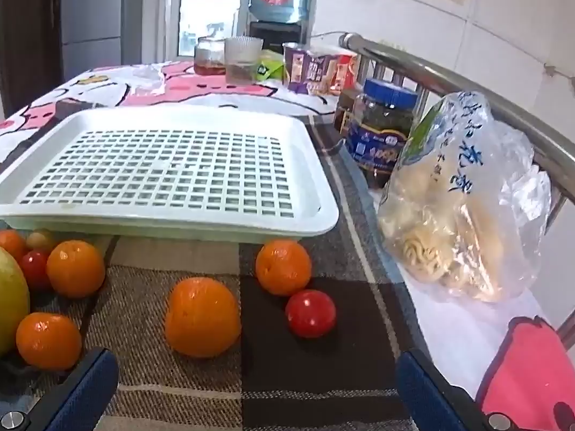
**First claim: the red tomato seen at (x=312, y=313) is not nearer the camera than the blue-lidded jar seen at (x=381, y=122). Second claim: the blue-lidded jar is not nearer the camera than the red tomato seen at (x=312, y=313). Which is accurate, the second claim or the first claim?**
the second claim

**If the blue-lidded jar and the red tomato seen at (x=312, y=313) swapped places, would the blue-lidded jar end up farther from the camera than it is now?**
no

